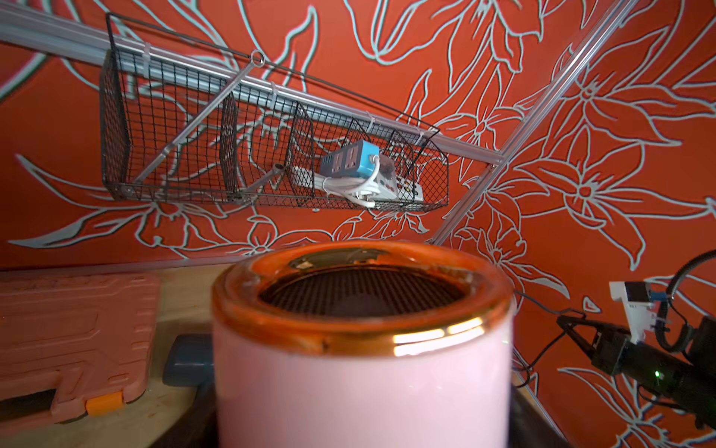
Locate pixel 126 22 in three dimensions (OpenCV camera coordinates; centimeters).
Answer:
(-28.4, -21.8, 30.1)

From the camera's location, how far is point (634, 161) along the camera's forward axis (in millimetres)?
601

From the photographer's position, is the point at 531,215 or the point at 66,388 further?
the point at 531,215

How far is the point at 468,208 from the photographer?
0.941 m

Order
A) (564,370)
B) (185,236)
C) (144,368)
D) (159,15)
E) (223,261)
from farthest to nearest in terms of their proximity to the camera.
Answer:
(564,370), (223,261), (185,236), (144,368), (159,15)

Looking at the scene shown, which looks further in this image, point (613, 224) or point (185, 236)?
point (613, 224)

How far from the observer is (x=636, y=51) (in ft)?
1.970

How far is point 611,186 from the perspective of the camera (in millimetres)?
633

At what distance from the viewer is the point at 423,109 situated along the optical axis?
585 millimetres

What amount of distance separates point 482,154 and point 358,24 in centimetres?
51.4

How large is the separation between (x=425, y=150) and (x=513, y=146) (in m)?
0.348

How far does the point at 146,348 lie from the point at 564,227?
3.189ft

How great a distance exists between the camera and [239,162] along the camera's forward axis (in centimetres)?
48.1

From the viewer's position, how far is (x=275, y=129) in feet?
1.528

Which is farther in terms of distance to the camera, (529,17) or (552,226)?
(552,226)

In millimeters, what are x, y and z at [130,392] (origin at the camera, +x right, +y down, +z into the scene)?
(-317, 224, 342)

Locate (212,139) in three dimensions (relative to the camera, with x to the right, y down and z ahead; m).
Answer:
(-0.263, -0.127, 0.440)

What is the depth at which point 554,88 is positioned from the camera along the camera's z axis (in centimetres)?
71.4

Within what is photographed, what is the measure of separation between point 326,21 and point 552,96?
0.690 metres

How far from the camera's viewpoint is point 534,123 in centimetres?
76.4

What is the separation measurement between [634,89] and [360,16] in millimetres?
687

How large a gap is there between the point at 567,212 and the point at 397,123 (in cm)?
55.2

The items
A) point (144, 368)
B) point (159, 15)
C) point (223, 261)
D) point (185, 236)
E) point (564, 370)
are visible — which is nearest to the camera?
point (159, 15)
